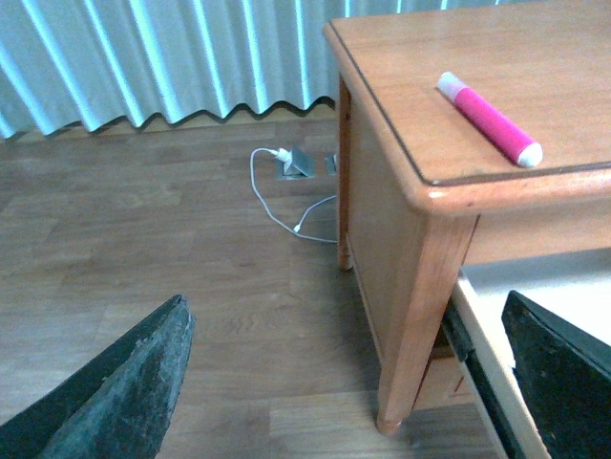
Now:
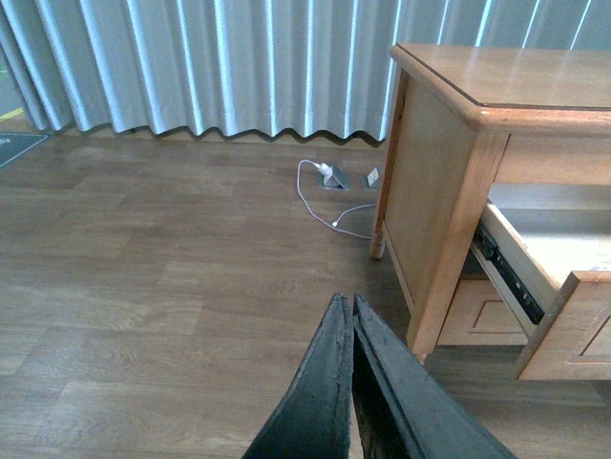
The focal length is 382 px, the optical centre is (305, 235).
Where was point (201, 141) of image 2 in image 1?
[144, 131]
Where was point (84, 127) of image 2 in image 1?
[6, 134]
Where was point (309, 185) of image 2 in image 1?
[268, 176]
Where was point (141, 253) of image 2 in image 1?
[76, 298]
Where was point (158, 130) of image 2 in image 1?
[91, 126]
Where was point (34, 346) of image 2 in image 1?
out of view
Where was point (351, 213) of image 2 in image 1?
[316, 210]
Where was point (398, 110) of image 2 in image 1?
[342, 111]
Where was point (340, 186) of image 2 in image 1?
[302, 174]
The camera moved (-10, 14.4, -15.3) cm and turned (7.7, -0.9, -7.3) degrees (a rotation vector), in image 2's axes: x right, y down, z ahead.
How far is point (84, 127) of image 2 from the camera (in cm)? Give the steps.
Same point in image 1: (6, 134)
Lens distortion: small
Without the rotation = (6, 134) rotated by (-7.7, 0.9, 7.3) degrees = (36, 153)
Shift in x = 36 - 84 = -48 px
Pixels from centre = 36 - 305 = -269 px
Depth = (focal length * move right - pixels from centre * move ahead) / shift = (382 * (-10) - (-269) * (-15.3)) / (-48) = (-3820 - 4115.7) / (-48) = -7935.7 / (-48) = 165.3 cm
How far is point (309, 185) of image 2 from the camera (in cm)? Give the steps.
Same point in image 1: (268, 176)
Lens distortion: small
Without the rotation = (268, 176) rotated by (-7.7, 0.9, 7.3) degrees = (279, 224)
Shift in y = 224 - 185 = 39 px
Pixels from centre = 224 - 235 = -11 px
Depth = (focal length * move down - pixels from centre * move ahead) / shift = (382 * 14.4 - (-11) * (-15.3)) / 39 = (5500.8 - 168.3) / 39 = 5332.5 / 39 = 136.7 cm
